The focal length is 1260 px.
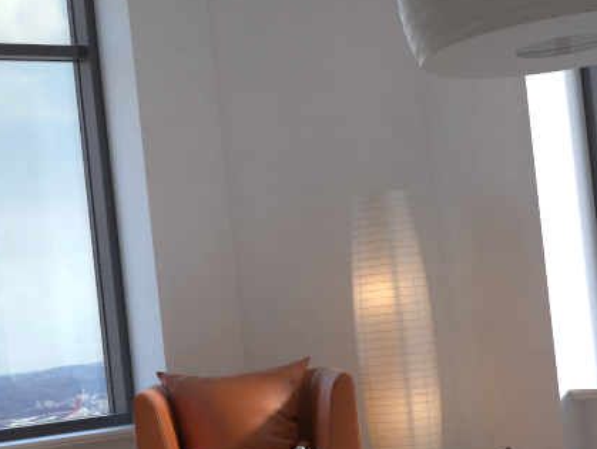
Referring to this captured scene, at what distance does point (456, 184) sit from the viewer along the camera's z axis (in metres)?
5.98

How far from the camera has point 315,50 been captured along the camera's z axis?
624 cm

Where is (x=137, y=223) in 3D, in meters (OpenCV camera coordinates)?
(-0.78, -0.01, 6.10)

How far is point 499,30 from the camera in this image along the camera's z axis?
7.61 feet

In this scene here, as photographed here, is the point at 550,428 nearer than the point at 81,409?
Yes

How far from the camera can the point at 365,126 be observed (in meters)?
6.18

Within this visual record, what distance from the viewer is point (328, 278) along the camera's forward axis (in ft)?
20.2

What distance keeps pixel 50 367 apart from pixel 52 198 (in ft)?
2.74

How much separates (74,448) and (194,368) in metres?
0.69

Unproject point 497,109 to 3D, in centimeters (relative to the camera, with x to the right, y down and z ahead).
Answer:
(87, -50, 575)

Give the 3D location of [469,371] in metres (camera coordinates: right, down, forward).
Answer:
(0.79, 0.69, 5.94)

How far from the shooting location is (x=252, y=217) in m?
6.24

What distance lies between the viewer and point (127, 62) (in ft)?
20.0

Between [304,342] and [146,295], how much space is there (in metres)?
0.80

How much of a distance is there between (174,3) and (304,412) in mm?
2110

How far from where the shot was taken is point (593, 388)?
546 cm

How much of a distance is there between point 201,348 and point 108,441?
24.9 inches

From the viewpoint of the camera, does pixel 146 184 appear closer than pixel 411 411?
No

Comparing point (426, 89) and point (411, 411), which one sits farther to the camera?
point (426, 89)

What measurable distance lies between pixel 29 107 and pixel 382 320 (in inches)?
81.4

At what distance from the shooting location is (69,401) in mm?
6121
